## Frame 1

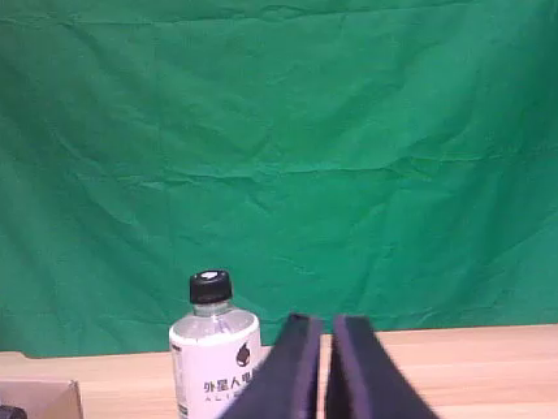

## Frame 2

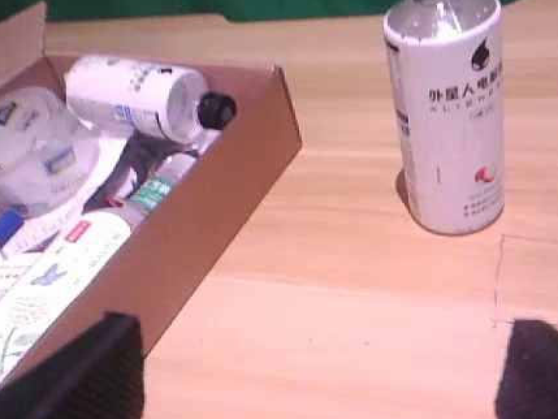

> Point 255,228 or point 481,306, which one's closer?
point 481,306
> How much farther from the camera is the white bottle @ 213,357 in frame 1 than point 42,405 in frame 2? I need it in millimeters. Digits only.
363
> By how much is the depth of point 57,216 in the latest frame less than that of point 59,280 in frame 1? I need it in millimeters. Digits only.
664
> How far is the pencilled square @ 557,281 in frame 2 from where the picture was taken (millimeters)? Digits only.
381
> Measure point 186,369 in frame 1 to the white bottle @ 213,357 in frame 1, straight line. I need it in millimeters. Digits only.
23
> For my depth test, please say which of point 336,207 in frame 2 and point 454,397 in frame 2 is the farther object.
point 336,207 in frame 2
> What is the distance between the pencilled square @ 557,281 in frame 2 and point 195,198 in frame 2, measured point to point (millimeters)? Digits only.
237
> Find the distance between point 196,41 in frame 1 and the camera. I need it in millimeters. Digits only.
1089
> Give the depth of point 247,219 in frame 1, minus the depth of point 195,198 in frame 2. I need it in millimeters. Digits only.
699
